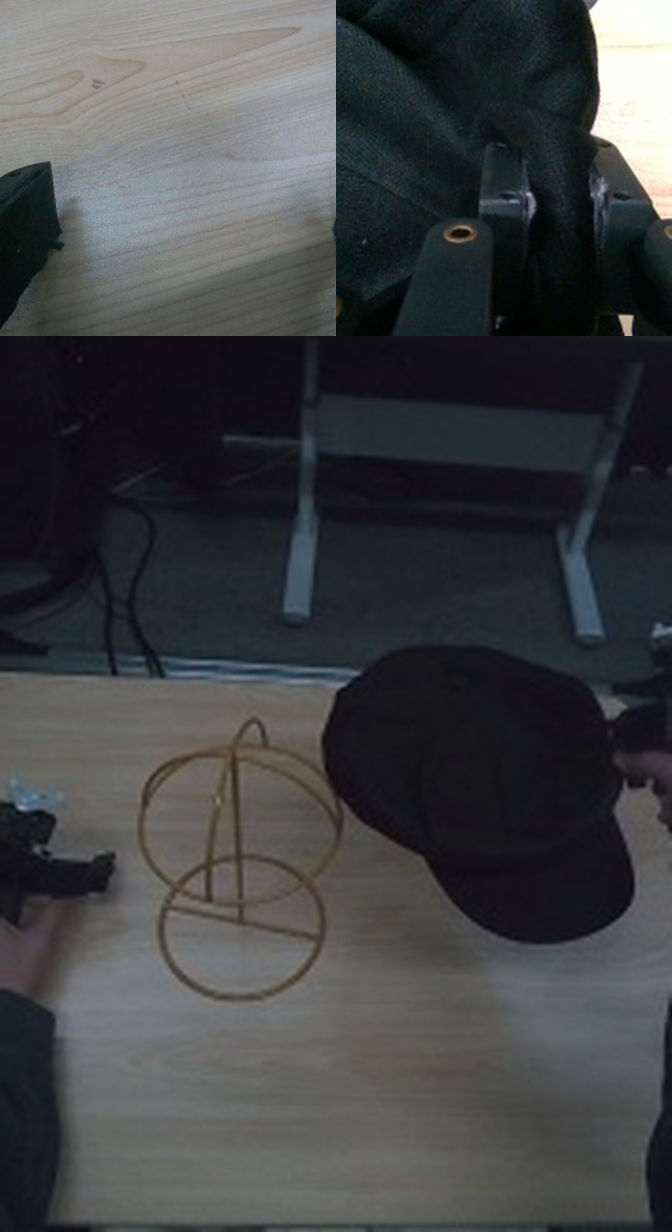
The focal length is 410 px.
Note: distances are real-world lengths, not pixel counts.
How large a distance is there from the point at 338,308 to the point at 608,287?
5.0cm

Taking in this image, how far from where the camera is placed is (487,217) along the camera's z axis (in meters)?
0.080

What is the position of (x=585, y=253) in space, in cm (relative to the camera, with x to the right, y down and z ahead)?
(1.7, 1.8, 8.6)

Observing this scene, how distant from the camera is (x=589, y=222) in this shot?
0.087m

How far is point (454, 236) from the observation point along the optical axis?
0.250 feet

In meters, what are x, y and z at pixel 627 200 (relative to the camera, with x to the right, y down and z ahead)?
(0.023, 0.006, 0.078)

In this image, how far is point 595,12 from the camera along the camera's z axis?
35.4 centimetres

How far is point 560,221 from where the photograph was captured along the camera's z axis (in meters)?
0.086

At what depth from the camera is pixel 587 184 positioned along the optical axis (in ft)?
0.298

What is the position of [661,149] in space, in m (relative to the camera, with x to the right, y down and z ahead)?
(0.120, -0.015, 0.312)

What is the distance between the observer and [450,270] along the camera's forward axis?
0.212 ft

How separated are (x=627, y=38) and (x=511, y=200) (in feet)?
0.987

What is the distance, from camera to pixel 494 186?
84 mm

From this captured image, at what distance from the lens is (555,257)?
85 millimetres
